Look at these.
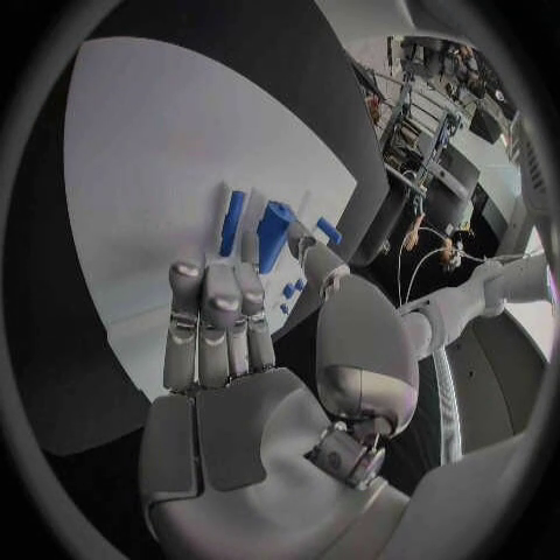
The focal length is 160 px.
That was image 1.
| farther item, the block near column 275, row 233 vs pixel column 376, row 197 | pixel column 376, row 197 |
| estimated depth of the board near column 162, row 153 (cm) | 7.0 |
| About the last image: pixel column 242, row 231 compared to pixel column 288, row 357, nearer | pixel column 242, row 231 |
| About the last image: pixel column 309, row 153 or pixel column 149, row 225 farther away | pixel column 309, row 153 |
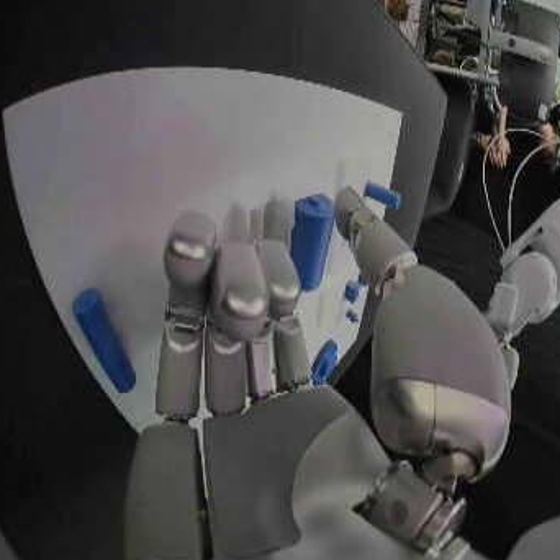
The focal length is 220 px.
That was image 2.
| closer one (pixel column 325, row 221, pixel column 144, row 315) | pixel column 144, row 315 |
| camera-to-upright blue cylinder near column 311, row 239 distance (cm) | 15.2 |
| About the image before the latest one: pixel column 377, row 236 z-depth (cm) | 113.2 |
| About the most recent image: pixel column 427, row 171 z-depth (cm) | 47.9 |
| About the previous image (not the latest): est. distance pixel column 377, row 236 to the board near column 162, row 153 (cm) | 142.1 |
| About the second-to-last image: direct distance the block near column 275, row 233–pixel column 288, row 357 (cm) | 87.7 |
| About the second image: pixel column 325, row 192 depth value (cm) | 19.2 |
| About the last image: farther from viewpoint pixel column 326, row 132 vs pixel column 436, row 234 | pixel column 436, row 234 |
